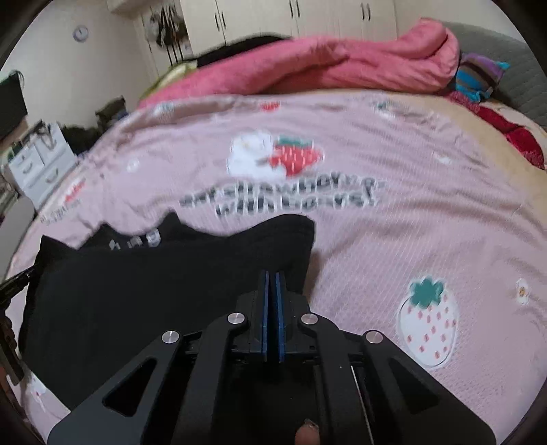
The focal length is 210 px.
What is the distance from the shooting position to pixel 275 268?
0.151 meters

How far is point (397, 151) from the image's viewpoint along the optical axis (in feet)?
0.867

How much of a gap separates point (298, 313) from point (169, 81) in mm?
1153

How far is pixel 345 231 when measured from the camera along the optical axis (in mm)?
185

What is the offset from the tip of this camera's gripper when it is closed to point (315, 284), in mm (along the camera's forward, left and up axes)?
(31, -33, -11)

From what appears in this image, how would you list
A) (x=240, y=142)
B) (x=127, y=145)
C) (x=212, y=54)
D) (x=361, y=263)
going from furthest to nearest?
(x=212, y=54) → (x=127, y=145) → (x=240, y=142) → (x=361, y=263)

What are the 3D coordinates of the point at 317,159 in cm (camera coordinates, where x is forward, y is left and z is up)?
(27.3, -6.3, 8.9)

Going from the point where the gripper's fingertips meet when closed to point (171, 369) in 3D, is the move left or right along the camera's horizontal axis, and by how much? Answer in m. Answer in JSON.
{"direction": "left", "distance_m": 0.033}

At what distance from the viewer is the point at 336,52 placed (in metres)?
0.558

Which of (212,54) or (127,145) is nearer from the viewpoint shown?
(127,145)

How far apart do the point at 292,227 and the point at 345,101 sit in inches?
17.36

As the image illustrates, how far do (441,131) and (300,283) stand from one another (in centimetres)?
44.7

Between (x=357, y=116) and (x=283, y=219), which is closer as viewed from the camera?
(x=283, y=219)

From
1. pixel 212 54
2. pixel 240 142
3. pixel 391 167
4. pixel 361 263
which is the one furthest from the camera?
pixel 212 54

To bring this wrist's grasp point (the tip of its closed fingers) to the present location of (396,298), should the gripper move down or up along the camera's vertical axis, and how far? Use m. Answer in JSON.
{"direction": "down", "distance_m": 0.021}

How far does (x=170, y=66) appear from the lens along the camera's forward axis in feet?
7.019

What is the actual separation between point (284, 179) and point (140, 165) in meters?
0.309

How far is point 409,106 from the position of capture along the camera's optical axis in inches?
14.93

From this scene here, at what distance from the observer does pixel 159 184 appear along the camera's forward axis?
0.977ft

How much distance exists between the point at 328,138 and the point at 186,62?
1.019 m

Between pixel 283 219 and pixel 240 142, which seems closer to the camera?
pixel 283 219

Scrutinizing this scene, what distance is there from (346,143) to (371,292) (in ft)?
0.779

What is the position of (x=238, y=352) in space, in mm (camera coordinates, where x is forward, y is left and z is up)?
(61, 11, -44)

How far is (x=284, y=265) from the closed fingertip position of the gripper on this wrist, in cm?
2.5

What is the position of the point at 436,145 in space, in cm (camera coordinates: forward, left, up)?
(26.7, -29.1, 14.0)

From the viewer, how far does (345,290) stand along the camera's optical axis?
0.151m

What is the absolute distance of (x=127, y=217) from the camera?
0.258 meters
